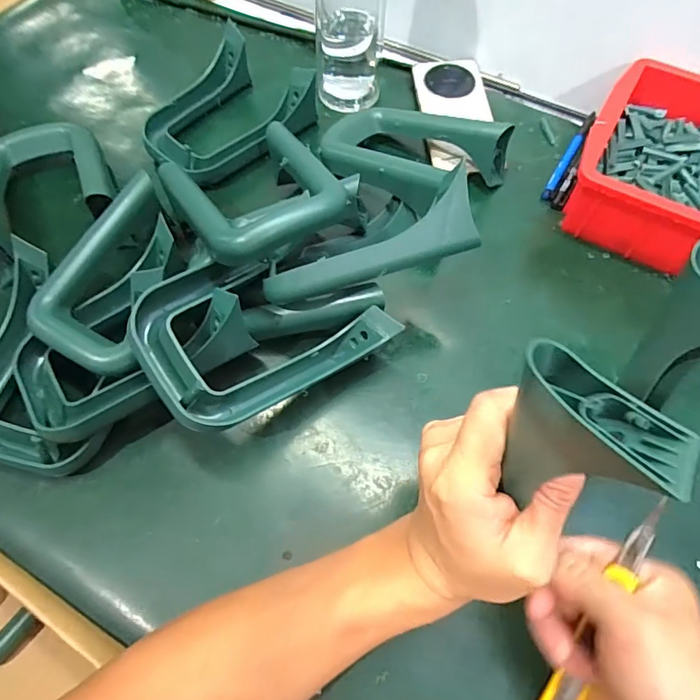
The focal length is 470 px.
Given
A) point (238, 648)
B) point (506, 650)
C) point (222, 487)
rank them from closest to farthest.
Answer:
point (238, 648)
point (506, 650)
point (222, 487)

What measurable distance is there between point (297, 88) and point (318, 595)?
0.455m

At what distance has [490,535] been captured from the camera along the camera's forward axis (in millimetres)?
204

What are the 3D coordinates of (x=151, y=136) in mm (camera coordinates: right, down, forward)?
(-200, -215, 471)

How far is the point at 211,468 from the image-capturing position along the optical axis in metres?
0.345

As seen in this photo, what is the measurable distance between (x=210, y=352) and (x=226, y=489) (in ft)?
0.327

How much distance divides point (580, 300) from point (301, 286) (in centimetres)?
24.7

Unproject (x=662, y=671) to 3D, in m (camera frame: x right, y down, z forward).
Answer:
(0.140, 0.144, 0.209)

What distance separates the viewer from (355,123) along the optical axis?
0.462 metres

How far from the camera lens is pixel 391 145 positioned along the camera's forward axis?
0.502m

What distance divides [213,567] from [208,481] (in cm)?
5.7

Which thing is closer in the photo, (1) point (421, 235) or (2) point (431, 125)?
(1) point (421, 235)

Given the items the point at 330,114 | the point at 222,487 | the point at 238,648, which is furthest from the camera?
the point at 330,114

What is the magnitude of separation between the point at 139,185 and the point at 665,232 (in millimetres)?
434

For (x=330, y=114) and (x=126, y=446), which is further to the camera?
(x=330, y=114)

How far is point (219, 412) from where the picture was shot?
0.323 meters

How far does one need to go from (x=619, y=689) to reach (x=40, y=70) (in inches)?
30.29

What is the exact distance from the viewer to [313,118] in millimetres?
498

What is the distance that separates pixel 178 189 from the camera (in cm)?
37.5

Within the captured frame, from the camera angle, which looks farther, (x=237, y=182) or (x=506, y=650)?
(x=237, y=182)

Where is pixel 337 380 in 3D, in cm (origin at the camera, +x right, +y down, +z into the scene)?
(-1.0, 2.4, 37.8)

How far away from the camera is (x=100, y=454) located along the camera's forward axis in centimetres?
34.5

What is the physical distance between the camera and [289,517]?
33.1cm
